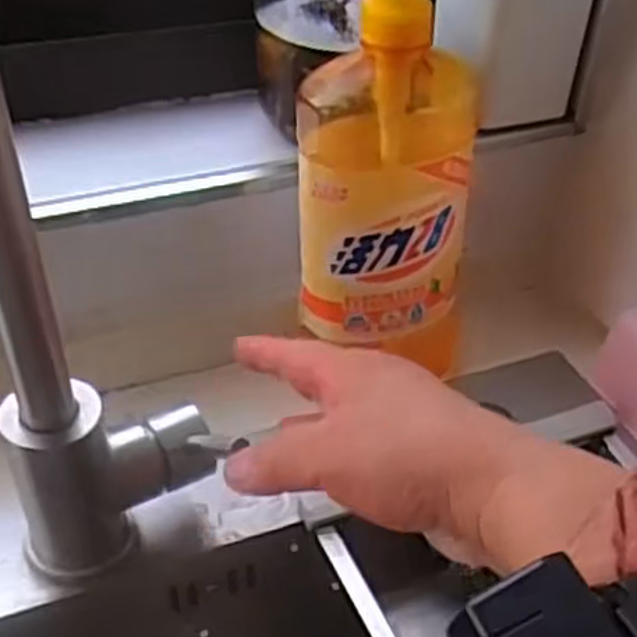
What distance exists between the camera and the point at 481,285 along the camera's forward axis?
2.272 feet

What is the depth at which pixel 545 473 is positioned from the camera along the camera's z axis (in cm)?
26.3

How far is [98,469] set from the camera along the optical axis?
438mm

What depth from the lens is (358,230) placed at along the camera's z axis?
494mm

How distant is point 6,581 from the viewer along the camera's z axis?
1.513ft

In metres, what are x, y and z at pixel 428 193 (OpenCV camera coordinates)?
(0.059, -0.066, 0.490)

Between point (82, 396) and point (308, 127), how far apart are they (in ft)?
0.574

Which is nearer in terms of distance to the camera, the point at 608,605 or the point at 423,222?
the point at 608,605

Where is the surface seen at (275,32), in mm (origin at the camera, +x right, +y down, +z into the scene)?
(-23, -160, 536)

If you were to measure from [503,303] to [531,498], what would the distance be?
0.438 metres

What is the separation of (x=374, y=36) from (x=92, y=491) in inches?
10.22

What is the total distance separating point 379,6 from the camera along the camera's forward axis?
45.7 cm

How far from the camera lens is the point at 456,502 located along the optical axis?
0.893 feet

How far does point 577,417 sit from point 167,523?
24.8cm

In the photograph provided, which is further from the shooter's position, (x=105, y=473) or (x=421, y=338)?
(x=421, y=338)

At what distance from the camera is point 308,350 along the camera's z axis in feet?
1.137

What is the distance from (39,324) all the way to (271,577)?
0.331 m

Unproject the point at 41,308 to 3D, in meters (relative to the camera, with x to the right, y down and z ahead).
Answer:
(-0.110, -0.003, 0.377)

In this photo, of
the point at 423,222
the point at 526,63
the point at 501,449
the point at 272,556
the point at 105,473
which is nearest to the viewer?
the point at 501,449

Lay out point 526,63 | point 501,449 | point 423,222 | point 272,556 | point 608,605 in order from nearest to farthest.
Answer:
point 608,605 → point 501,449 → point 423,222 → point 526,63 → point 272,556

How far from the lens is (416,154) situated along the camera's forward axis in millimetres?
506

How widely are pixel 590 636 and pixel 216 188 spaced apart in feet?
1.345
